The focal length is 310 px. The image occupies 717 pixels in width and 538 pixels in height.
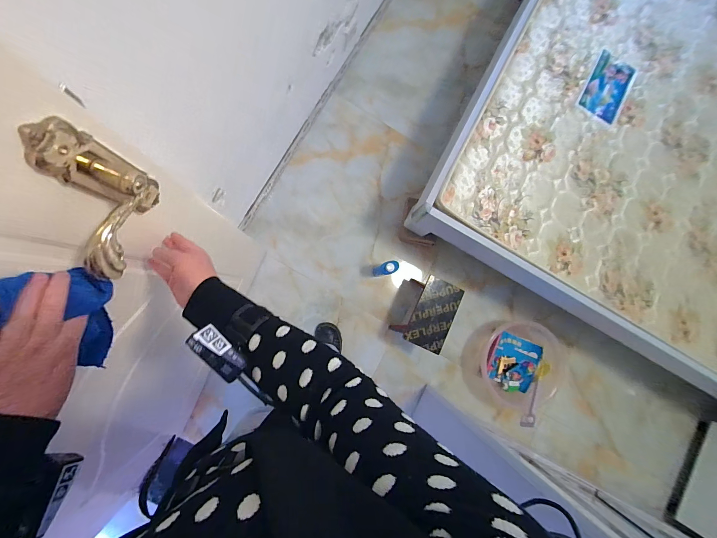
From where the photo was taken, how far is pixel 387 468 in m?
0.234

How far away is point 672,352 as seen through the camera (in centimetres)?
114.7

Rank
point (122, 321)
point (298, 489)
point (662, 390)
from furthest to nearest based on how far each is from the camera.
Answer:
point (662, 390) > point (122, 321) > point (298, 489)

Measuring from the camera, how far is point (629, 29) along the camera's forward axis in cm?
116.8

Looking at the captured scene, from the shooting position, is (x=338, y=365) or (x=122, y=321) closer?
(x=338, y=365)

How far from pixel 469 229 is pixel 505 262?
19.4cm

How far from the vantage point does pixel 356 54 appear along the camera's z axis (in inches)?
54.04

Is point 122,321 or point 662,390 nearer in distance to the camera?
point 122,321

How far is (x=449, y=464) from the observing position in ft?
0.778

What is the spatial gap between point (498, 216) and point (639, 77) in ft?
2.606

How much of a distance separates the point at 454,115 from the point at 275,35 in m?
0.912

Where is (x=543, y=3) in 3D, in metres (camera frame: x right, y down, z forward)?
(0.671, -0.960, 1.121)

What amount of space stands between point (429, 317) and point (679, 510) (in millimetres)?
1542

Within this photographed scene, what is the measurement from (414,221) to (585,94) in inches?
28.45

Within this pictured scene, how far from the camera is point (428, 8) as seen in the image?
1.454 m

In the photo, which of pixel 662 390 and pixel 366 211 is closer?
pixel 366 211

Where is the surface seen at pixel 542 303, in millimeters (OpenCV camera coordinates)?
(765, 145, 1285)

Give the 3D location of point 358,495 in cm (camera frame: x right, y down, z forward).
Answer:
(0.0, 14.6, 20.0)

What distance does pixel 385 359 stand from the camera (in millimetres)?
1308

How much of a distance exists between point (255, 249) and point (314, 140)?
1.873 ft

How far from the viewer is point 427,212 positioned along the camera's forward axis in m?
1.024

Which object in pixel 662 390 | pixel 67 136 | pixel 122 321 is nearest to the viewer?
pixel 67 136

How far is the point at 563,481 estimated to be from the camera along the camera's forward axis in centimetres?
119.7
